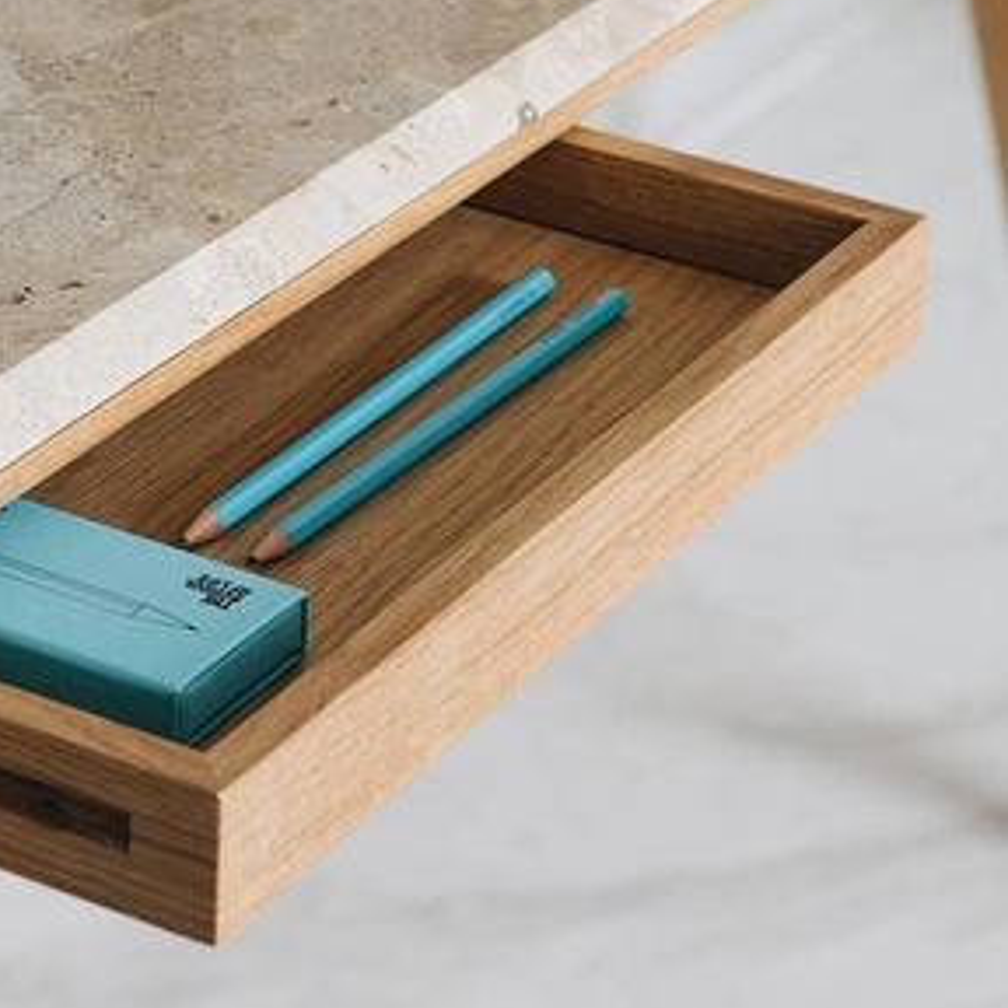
the teal box camera depth: 1.52 m
viewer distance to the teal colored pencil at (369,407): 1.69 m
the spot at pixel (281,750) depth: 1.47 m
camera range to the spot at pixel (57,215): 1.50 m
farther from viewpoint the spot at pixel (71,36) vs the spot at pixel (992,460): the spot at pixel (992,460)
